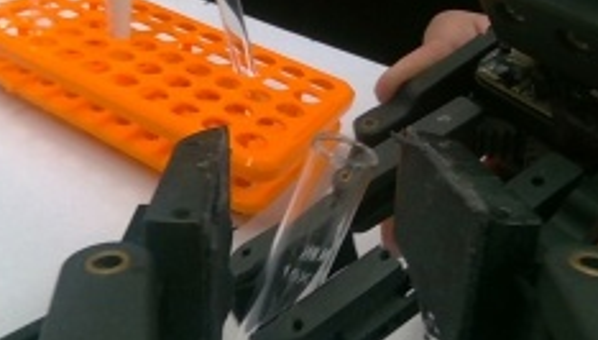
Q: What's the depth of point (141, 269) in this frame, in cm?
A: 7.1 cm.
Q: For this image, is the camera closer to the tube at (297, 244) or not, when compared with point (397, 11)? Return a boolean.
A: True
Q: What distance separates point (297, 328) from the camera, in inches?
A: 5.0 in.
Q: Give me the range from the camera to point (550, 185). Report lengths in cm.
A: 13.8 cm.
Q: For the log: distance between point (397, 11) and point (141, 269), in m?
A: 1.061 m.
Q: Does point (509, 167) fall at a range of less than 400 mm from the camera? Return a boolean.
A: True
